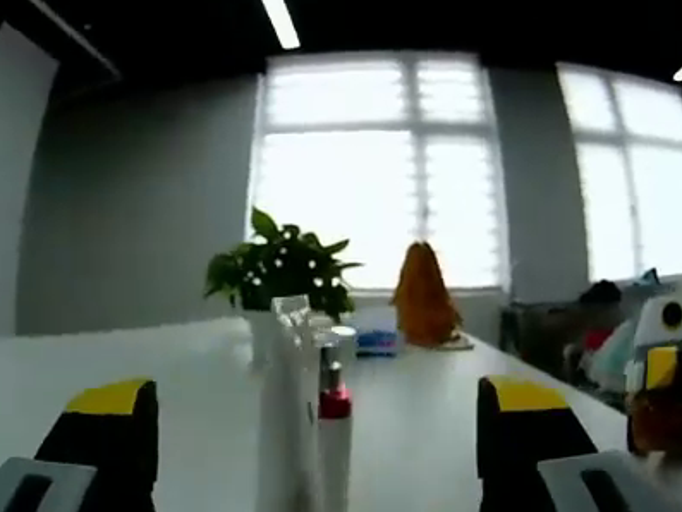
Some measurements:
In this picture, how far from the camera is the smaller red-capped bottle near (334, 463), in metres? 0.18 m.
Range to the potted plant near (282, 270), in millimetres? 842 mm.
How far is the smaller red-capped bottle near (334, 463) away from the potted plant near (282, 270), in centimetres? 68 cm.
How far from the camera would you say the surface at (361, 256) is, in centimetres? 237 cm.
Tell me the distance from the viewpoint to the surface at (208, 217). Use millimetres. 2441 mm.
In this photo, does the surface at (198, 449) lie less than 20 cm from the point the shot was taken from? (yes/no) No.
